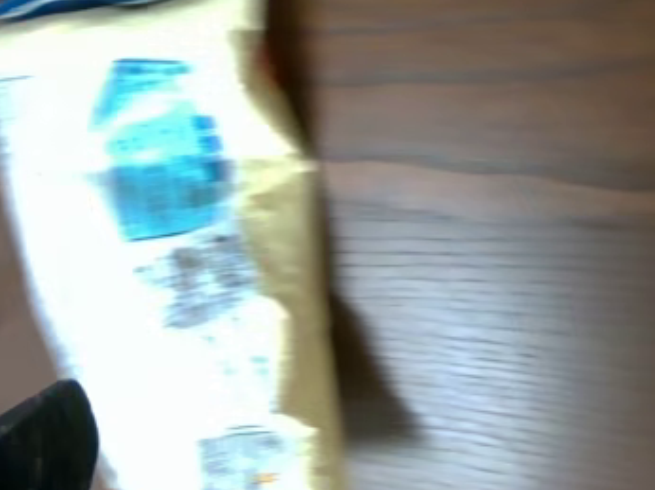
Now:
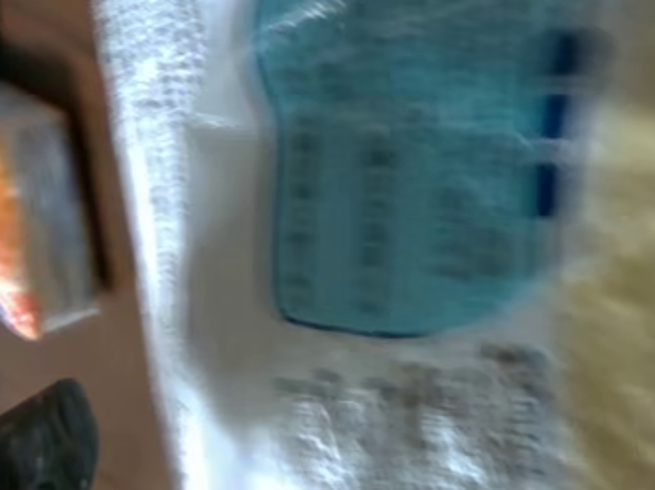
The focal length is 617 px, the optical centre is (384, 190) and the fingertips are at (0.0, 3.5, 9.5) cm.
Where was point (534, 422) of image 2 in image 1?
[240, 263]
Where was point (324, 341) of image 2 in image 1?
[147, 245]
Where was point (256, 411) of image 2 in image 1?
[123, 285]
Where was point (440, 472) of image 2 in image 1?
[206, 293]
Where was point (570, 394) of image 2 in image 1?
[251, 249]
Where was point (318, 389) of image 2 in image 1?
[149, 268]
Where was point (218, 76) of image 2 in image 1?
[82, 155]
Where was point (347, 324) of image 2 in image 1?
[156, 234]
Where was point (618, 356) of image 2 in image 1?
[266, 231]
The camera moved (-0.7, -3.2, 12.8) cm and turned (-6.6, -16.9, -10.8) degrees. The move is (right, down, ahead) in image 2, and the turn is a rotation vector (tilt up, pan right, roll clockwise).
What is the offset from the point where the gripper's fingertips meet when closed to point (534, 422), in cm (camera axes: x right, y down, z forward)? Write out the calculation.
Same point in image 1: (240, 263)
Lens distortion: small
With the camera's turn undone = (240, 263) rotated by (6.6, 16.9, 10.8) degrees = (420, 180)
Disparity in y = 180 − 422 = -242 px
Pixels from centre = 180 − 190 = -10 px
Depth = (focal length × move down − pixels from centre × move ahead) ÷ disparity = (617 × (-3.2) − (-10) × 12.8) ÷ (-242) = (-1974.4 − (-128)) ÷ (-242) = -1846.4 ÷ (-242) = 7.6 cm
Right of the camera = (x − centre x) × depth ÷ focal length = (534 − 384) × 7.6 ÷ 617 = 1.8 cm
Down from the camera = (y − centre y) × depth ÷ focal length = (422 − 190) × 7.6 ÷ 617 = 2.9 cm
From the fingertips = (right, down, depth) − fingertips = (1.8, 2.9, 7.6) − (0.0, 3.5, 9.5) = (1.8, -0.6, -1.9) cm
Between the fingers? maybe
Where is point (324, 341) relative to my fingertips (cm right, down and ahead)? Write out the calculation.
Same point in image 1: (147, 245)
Lens distortion: small
With the camera's turn undone = (147, 245) rotated by (6.6, 16.9, 10.8) degrees = (340, 147)
Disparity in y = 147 − 341 = -194 px
Pixels from centre = 147 − 190 = -43 px
Depth = (focal length × move down − pixels from centre × move ahead) ÷ disparity = (617 × (-3.2) − (-43) × 12.8) ÷ (-194) = (-1974.4 − (-550.4)) ÷ (-194) = -1424 ÷ (-194) = 7.3 cm
Right of the camera = (x − centre x) × depth ÷ focal length = (324 − 384) × 7.3 ÷ 617 = -0.7 cm
Down from the camera = (y − centre y) × depth ÷ focal length = (341 − 190) × 7.3 ÷ 617 = 1.8 cm
From the fingertips = (right, down, depth) − fingertips = (-0.7, 1.8, 7.3) − (0.0, 3.5, 9.5) = (-0.7, -1.7, -2.2) cm
Between the fingers? no
